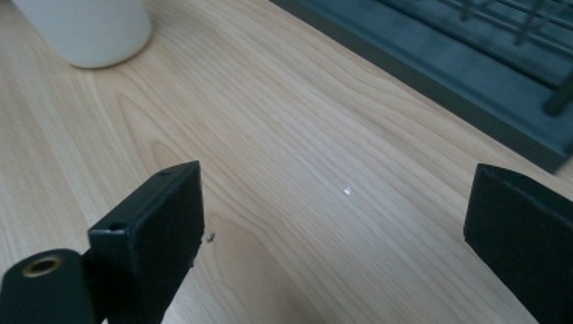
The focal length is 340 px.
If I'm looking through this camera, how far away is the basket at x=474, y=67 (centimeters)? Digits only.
17.7
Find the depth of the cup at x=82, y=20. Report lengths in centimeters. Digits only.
20.0
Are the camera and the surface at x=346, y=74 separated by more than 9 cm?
yep
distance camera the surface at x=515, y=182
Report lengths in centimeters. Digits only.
7.8
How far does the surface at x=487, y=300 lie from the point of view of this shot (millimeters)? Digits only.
128
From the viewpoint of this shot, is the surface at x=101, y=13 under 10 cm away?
nope
